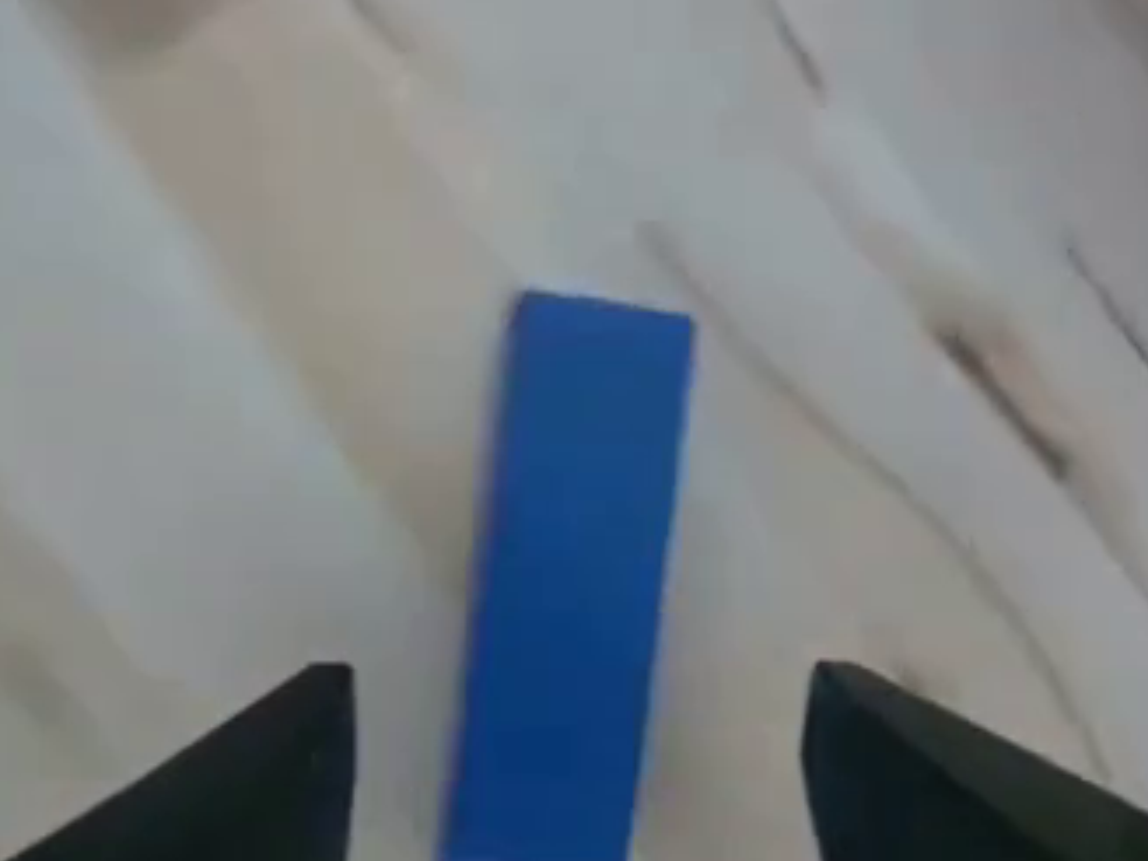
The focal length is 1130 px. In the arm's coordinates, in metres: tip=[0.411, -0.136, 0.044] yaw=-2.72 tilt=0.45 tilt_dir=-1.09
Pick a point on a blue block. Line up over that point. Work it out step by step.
Blue block: at (579, 502)
Spot straight below the gripper: (569, 690)
Offset right in the image ~ 0.001 m
Offset up in the image ~ 0.025 m
Image right, in the arm's axes = (cos(yaw), sin(yaw)) = (cos(-2.72), sin(-2.72)) = (-0.912, -0.409)
Image up, in the arm's axes = (-sin(yaw), cos(yaw)) = (0.409, -0.912)
Move = offset right * image right + offset up * image up = 0.001 * (-0.912, -0.409) + 0.025 * (0.409, -0.912) = (0.009, -0.023) m
Target = tip + move = (0.411, -0.136) + (0.009, -0.023) = (0.420, -0.159) m
Distance to move = sqrt(0.009**2 + (-0.023)**2) = 0.025 m
Lined up before moving (within 0.02 m)? 0.025 >= 0.02, so no
